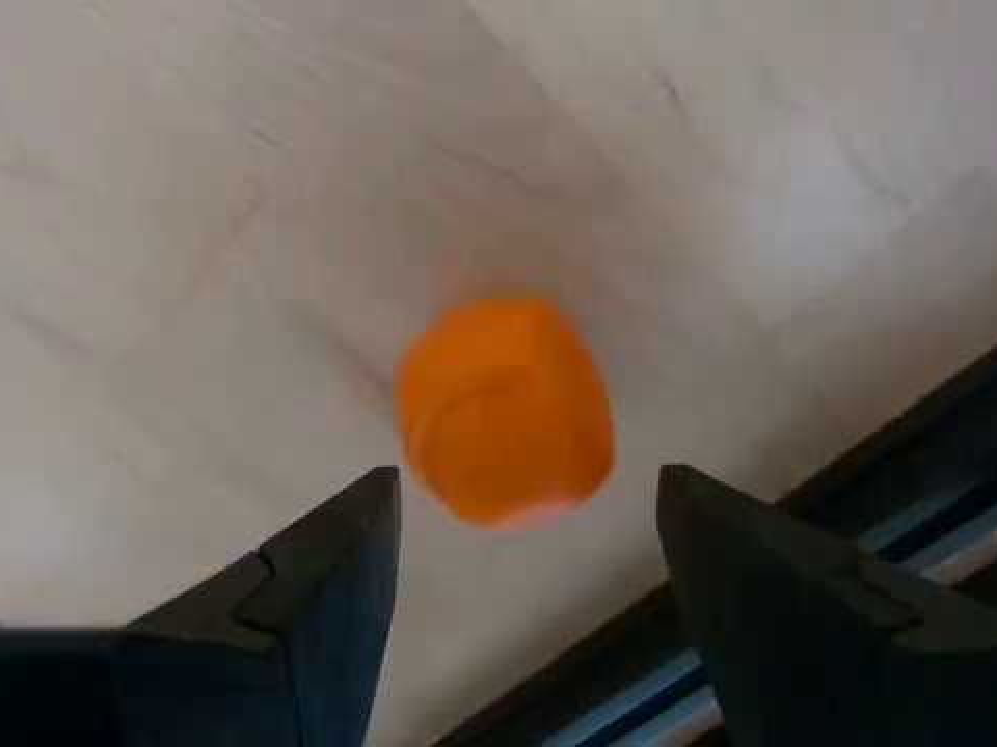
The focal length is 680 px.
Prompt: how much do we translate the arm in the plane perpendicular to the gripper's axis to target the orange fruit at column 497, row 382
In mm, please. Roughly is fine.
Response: 5 mm to the left, 18 mm up.

